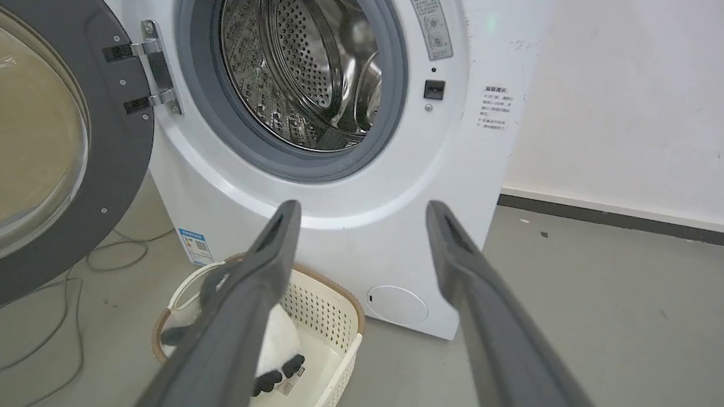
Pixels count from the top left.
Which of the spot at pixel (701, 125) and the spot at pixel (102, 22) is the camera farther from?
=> spot at pixel (701, 125)
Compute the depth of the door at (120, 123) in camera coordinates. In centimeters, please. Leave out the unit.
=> 43.7
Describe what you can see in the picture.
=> A front-loading washing machine stands with its round door swung aside, and a basket holding a black and white plush-looking item sits on the grey floor in front of it.
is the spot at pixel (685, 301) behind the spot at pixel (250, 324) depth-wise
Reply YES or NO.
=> YES
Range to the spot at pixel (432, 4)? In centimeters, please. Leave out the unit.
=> 31.7
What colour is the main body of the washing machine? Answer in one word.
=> White
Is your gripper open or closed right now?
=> Your question's answer is that my gripper is open.
